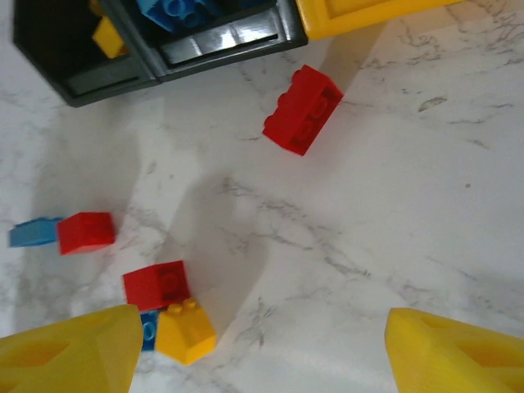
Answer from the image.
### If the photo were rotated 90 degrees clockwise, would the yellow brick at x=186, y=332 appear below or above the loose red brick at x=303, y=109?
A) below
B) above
B

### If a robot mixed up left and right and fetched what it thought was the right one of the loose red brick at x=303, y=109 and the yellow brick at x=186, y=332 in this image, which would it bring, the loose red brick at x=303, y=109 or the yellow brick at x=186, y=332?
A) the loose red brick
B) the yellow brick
B

